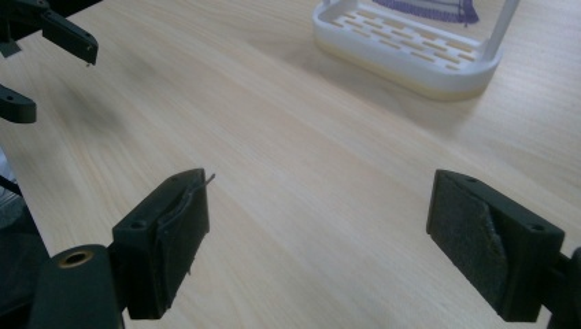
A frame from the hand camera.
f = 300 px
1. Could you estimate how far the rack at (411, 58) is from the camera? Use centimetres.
22.5 centimetres
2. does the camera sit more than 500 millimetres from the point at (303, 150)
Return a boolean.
false
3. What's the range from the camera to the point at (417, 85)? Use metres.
0.231 metres
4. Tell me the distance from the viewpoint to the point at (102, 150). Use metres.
0.251 metres
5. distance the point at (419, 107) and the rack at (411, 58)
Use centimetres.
3.8 centimetres
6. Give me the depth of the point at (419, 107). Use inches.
8.9 inches
